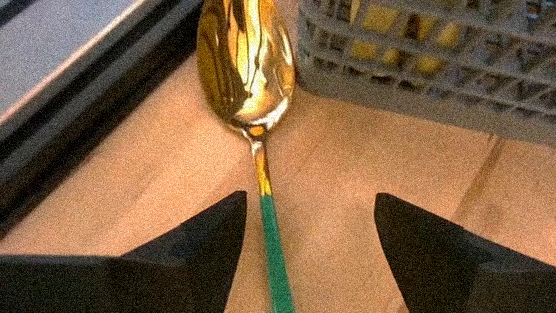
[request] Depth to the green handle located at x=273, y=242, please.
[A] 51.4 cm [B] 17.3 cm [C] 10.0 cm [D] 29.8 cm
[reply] C
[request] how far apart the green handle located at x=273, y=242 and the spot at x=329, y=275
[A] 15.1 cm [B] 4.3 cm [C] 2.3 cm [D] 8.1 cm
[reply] C
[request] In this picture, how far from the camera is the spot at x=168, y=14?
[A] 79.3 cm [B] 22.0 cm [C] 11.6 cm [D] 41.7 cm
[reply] C
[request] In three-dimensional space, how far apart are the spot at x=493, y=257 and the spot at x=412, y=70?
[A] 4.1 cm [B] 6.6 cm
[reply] B
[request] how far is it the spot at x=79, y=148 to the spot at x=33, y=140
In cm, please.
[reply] 1.4 cm
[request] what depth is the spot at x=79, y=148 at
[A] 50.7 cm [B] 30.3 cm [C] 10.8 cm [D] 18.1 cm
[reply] C
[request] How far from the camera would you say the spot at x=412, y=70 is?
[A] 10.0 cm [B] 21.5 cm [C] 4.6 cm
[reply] A
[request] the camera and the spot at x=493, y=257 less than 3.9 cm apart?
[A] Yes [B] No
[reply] B
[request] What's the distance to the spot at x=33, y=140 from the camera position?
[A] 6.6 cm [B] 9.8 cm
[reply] B
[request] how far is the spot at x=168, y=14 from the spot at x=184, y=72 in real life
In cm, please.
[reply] 2.4 cm
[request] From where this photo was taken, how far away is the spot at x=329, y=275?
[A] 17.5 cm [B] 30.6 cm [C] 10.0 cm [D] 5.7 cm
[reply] C
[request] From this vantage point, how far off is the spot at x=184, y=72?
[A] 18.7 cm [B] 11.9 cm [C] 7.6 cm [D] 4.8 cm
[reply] B
